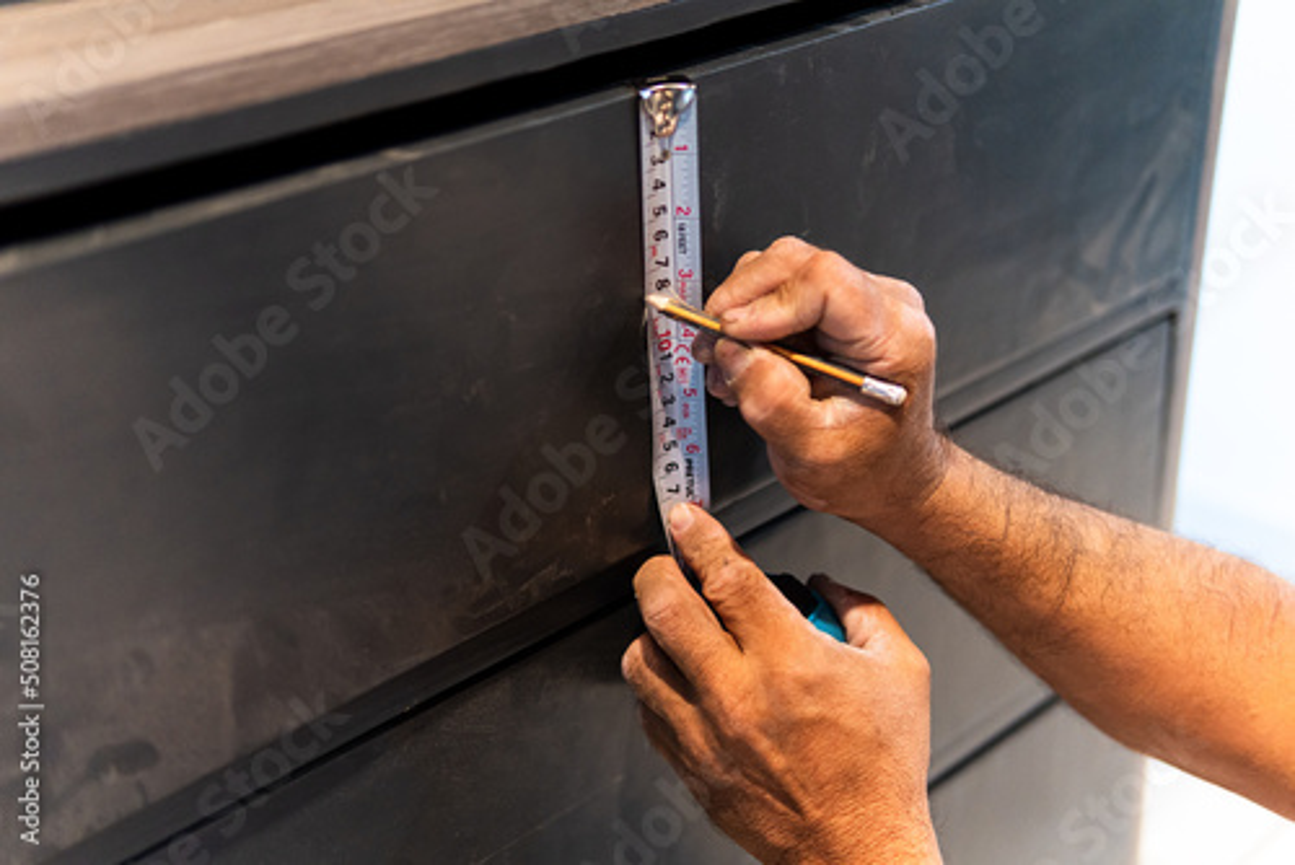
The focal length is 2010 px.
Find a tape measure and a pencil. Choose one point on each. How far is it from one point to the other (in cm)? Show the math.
Tape measure: pixel (677, 335), depth ≈ 84.8 cm
Pencil: pixel (783, 350), depth ≈ 80.5 cm
Offset in the image plane ≈ 4.3 cm
Depth offset = 84.8 - 80.5 = 4.3 cm
Straight-line distance = √(offset in the image plane² + depth offset²) = √(4.3² + 4.3²) = 6.1 cm
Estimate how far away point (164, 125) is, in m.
0.68
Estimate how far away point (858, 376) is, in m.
0.81
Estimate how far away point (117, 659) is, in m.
0.73
